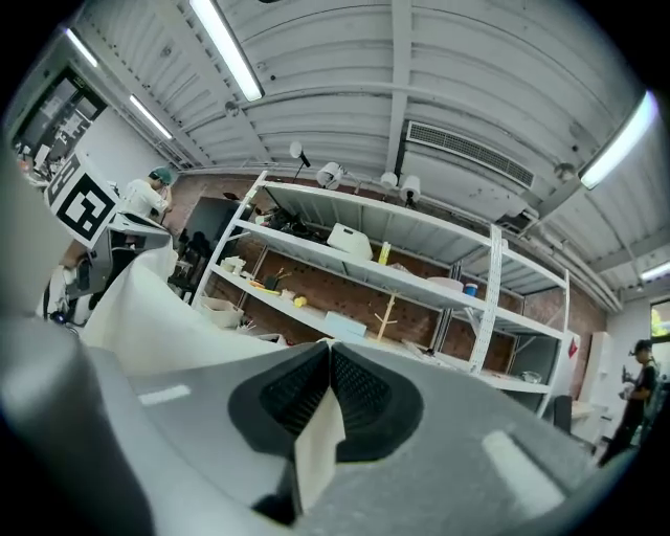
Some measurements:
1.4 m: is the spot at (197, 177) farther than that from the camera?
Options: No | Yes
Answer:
Yes
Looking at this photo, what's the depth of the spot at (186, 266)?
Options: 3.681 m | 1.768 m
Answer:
1.768 m
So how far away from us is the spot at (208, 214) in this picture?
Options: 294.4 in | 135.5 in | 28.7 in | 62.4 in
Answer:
62.4 in
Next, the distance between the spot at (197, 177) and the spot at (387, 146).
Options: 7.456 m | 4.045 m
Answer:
4.045 m
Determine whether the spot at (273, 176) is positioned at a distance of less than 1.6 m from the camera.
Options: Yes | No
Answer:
No
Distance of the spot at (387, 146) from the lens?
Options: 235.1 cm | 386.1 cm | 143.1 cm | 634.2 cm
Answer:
143.1 cm
